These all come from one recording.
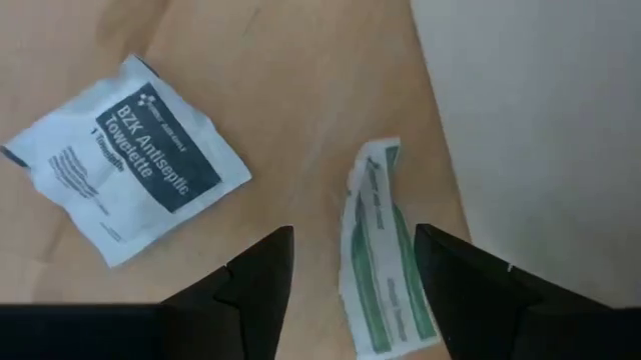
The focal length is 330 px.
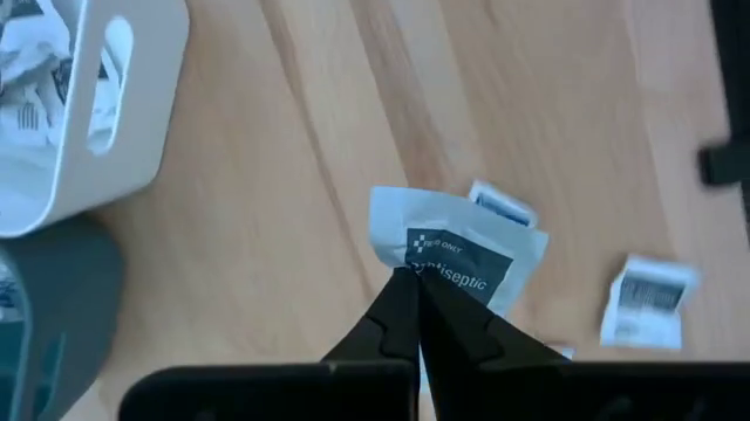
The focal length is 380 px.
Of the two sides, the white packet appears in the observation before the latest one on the left.
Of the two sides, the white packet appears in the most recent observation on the right.
